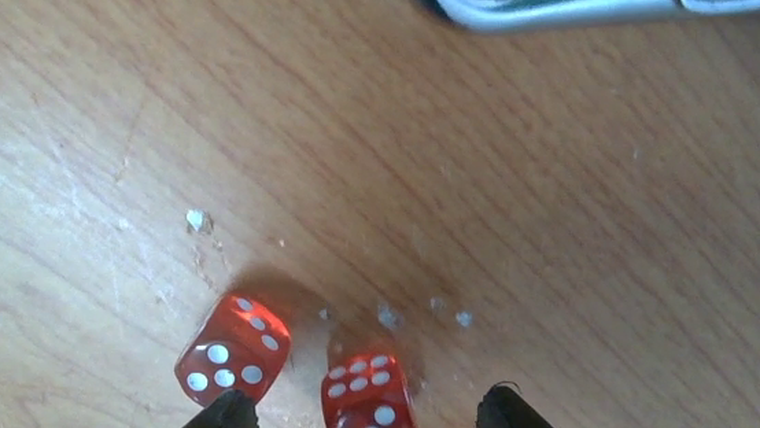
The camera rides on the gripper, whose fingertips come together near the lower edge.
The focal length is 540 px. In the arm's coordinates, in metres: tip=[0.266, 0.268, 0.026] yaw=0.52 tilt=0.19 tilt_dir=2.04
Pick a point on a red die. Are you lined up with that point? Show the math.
Red die: pixel (366, 402)
Spot straight below the gripper: (366, 414)
Gap right in the picture: about 0.000 m
Gap up in the picture: about 0.001 m
Picture right, in the arm's axes = (cos(yaw), sin(yaw)) = (cos(0.52), sin(0.52)) = (0.868, 0.497)
Picture up, in the arm's axes = (-sin(yaw), cos(yaw)) = (-0.497, 0.868)
Move = gap right * picture right + gap up * picture up = 0.000 * (0.868, 0.497) + 0.001 * (-0.497, 0.868) = (0.000, 0.001) m
New position = tip + move = (0.266, 0.268) + (0.000, 0.001) = (0.266, 0.269) m
Length of the move = sqrt(0.000^2 + 0.001^2) = 0.001 m
Lined up (within 0.02 m)? 0.001 < 0.02, so yes
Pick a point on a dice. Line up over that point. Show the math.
Dice: pixel (239, 351)
Spot straight below the gripper: (366, 414)
Gap right in the picture: about -0.023 m
Gap up in the picture: about 0.011 m
Picture right, in the arm's axes = (cos(yaw), sin(yaw)) = (cos(0.52), sin(0.52)) = (0.868, 0.497)
Picture up, in the arm's axes = (-sin(yaw), cos(yaw)) = (-0.497, 0.868)
Move = gap right * picture right + gap up * picture up = -0.023 * (0.868, 0.497) + 0.011 * (-0.497, 0.868) = (-0.025, -0.002) m
New position = tip + move = (0.266, 0.268) + (-0.025, -0.002) = (0.241, 0.266) m
Length of the move = sqrt((-0.025)^2 + (-0.002)^2) = 0.025 m
Lined up already (within 0.02 m)? 0.025 >= 0.02, so no
